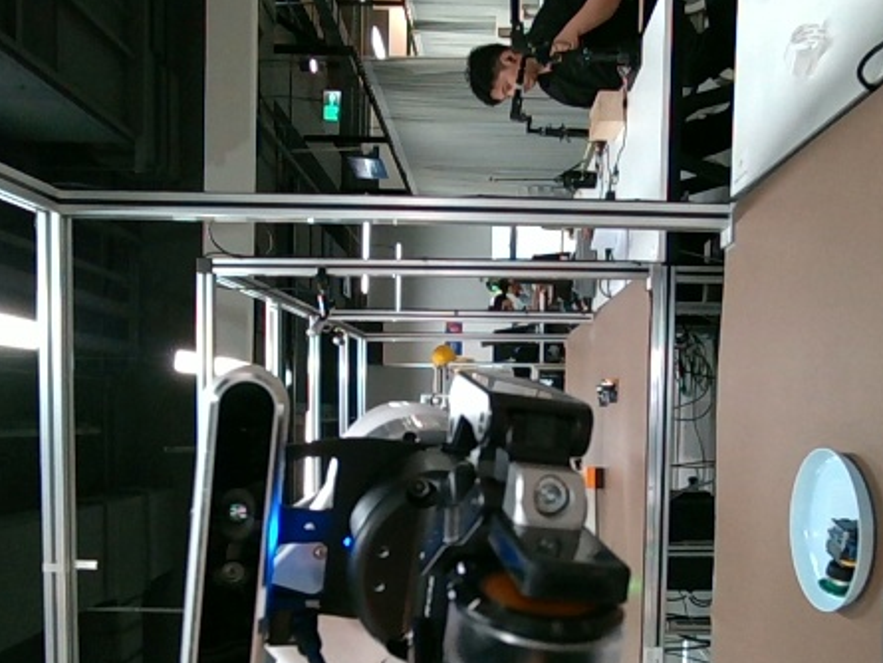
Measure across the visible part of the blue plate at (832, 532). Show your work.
Real span: about 18.2 cm
Edges: (832, 449), (832, 612)
Span in the image = 612 - 449 = 163 px
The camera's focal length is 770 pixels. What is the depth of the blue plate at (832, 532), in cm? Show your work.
Depth = focal length * real span / span in the image = 770 * 18.2 / 163 = 86.0 cm
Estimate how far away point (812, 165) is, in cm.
98.2
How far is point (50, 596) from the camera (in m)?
1.387
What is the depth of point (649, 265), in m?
2.118
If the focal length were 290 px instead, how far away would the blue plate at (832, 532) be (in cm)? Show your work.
Depth = focal length * real span / span in the image = 290 * 18.2 / 163 = 32.4 cm
